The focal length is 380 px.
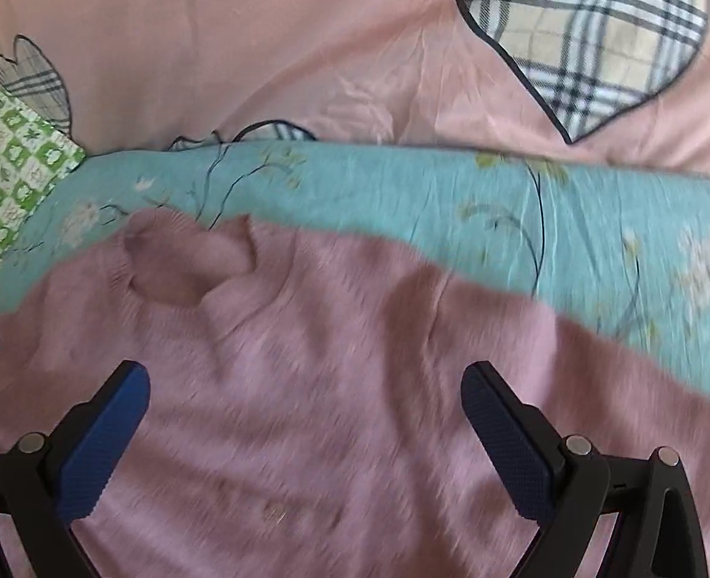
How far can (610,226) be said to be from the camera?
0.665ft

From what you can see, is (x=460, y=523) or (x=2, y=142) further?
(x=2, y=142)

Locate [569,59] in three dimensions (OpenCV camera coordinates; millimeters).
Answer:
(146, -142, 186)

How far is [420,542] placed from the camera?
162 millimetres

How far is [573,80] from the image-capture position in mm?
197

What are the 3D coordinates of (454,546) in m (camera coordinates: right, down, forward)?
(0.054, 0.128, 0.155)

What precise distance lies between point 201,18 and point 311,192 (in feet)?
0.516

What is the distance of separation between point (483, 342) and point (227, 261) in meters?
0.178

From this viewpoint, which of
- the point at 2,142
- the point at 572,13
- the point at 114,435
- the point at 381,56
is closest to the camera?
the point at 114,435

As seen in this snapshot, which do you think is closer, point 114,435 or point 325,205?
point 114,435

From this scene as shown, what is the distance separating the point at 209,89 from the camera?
0.889ft

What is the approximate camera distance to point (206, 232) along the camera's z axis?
27.5 centimetres

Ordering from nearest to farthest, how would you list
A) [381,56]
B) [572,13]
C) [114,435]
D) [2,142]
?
[114,435], [572,13], [381,56], [2,142]

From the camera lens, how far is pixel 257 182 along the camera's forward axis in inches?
11.25

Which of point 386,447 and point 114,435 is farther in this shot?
point 386,447

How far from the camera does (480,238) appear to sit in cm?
22.6

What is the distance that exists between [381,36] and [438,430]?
9.24 inches

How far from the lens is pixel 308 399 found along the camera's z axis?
0.210 m

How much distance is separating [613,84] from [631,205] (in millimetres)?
82

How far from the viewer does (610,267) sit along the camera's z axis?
195mm

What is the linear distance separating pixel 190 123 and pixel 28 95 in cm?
29.5

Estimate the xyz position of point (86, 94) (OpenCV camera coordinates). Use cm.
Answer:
(-28.5, -20.8, 29.6)

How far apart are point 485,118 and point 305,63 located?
0.442 ft
